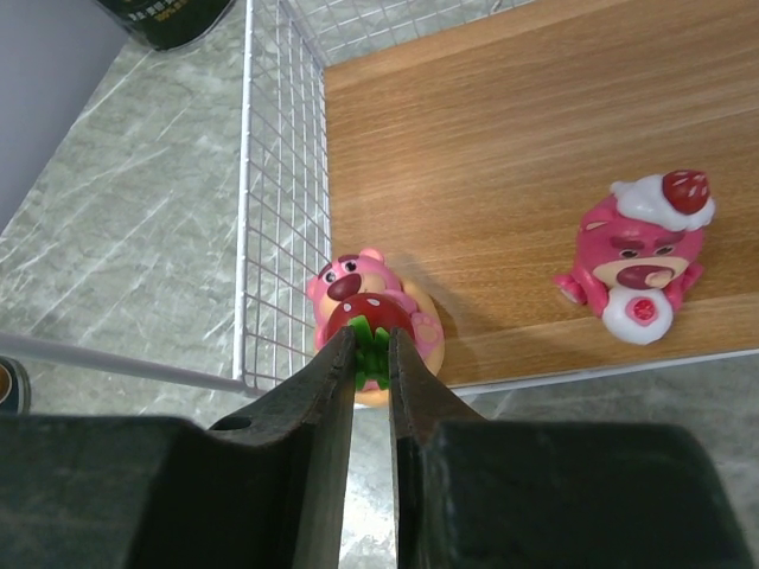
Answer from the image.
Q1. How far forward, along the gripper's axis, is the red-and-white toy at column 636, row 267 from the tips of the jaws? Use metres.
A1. 0.015 metres

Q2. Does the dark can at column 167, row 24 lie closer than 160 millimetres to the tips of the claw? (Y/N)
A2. N

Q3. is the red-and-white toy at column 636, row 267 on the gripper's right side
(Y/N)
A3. Y

